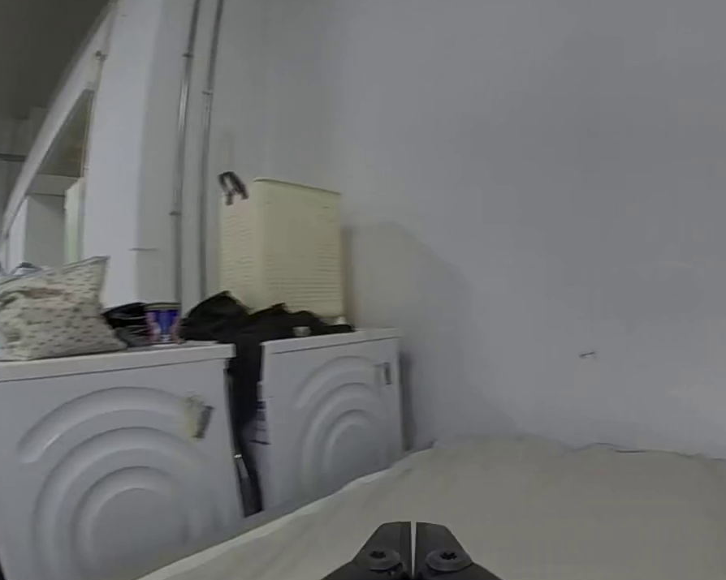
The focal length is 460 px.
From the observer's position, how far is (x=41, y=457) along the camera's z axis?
0.657m

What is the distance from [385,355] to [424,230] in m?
0.462

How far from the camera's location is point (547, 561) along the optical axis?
571 millimetres

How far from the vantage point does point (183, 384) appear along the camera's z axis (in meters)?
0.902

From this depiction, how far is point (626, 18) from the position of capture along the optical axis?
110.2 cm

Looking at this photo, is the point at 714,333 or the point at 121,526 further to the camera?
the point at 714,333

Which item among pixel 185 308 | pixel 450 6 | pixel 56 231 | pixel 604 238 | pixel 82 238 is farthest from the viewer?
pixel 56 231

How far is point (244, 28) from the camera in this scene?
2.123 metres

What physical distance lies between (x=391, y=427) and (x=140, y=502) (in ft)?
2.732

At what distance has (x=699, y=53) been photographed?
0.968 metres

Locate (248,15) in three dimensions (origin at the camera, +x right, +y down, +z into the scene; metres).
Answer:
(-0.630, -1.445, 2.140)

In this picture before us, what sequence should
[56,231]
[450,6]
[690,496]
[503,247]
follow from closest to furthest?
1. [690,496]
2. [503,247]
3. [450,6]
4. [56,231]

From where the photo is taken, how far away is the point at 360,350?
1.336 metres

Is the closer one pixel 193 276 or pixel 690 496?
pixel 690 496

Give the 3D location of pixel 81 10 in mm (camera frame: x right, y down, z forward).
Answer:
(-2432, -2372, 3027)

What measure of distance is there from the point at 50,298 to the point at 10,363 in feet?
0.477

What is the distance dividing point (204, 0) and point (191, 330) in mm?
1715

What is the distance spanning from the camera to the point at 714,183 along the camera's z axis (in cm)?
96.6

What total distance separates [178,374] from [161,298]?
3.218 ft

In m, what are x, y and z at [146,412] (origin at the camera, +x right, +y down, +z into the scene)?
(-0.429, 0.231, 0.830)

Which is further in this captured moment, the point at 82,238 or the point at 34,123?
the point at 34,123

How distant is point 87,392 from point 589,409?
4.084 ft

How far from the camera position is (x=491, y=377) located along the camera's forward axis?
140.4 centimetres
